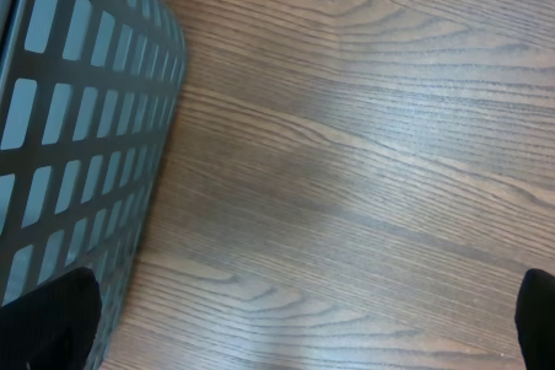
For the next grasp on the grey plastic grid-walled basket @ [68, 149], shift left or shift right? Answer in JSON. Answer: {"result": "left"}
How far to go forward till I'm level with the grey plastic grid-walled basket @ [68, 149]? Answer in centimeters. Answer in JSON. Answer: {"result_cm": 9.2}
